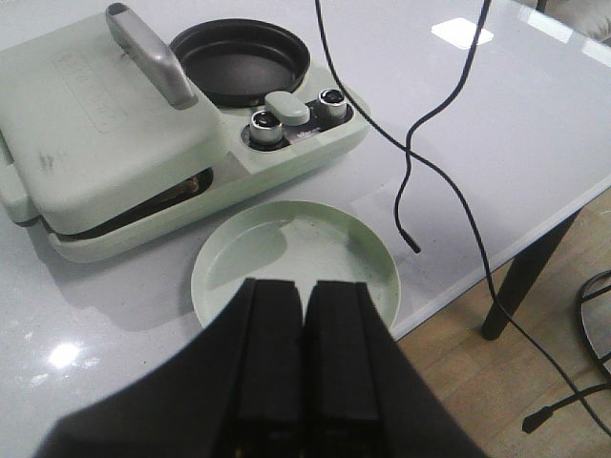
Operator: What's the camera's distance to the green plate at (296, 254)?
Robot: The green plate at (296, 254) appears at a camera distance of 45.6 centimetres.
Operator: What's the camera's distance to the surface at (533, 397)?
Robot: The surface at (533, 397) appears at a camera distance of 117.4 centimetres.
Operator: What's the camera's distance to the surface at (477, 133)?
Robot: The surface at (477, 133) appears at a camera distance of 60.8 centimetres.
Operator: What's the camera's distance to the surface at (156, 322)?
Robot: The surface at (156, 322) appears at a camera distance of 40.5 centimetres.
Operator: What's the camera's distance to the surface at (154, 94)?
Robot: The surface at (154, 94) appears at a camera distance of 42.1 centimetres.
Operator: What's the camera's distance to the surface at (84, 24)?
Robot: The surface at (84, 24) appears at a camera distance of 50.2 centimetres.
